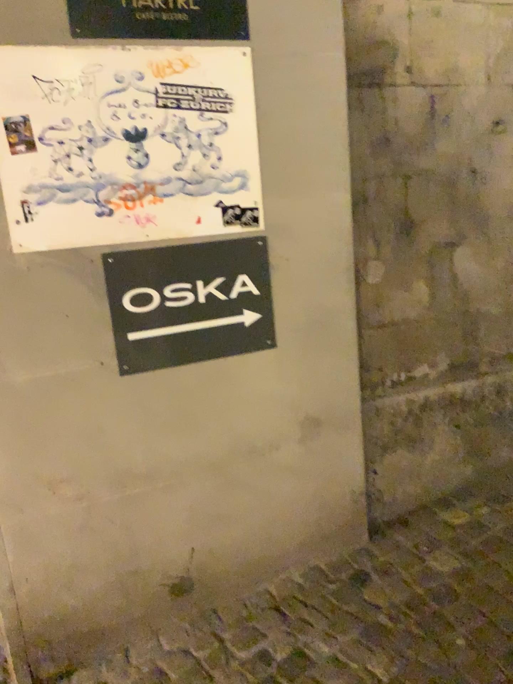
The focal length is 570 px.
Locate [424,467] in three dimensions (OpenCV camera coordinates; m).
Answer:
(0.73, 0.57, 2.44)

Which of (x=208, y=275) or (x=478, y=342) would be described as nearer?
(x=208, y=275)

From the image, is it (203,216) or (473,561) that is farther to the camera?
(473,561)

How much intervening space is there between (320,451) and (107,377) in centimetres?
86

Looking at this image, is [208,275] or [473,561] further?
[473,561]

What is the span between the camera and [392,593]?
2.02m

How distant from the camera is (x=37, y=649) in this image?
1.92 meters

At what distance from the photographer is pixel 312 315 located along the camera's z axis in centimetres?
205

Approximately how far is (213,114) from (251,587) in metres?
1.69

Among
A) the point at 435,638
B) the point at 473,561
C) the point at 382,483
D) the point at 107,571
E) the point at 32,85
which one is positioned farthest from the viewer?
the point at 382,483

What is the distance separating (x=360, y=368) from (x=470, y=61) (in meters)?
1.26

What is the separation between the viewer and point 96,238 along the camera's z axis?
174 cm

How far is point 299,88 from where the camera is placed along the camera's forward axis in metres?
1.88

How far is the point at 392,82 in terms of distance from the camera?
82.5 inches

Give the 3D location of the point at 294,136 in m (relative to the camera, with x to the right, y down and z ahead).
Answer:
(0.13, -0.67, 1.90)

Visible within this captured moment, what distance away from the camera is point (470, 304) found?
7.86 feet

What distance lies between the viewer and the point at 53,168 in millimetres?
1661

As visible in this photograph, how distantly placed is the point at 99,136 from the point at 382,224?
109cm

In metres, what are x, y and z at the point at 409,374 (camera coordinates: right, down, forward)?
(0.63, 0.16, 2.34)

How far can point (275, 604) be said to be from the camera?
206cm

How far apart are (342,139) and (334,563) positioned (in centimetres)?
159

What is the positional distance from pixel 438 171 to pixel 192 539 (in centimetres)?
168

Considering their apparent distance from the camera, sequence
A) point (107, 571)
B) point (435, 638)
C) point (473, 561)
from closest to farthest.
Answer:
point (435, 638), point (107, 571), point (473, 561)
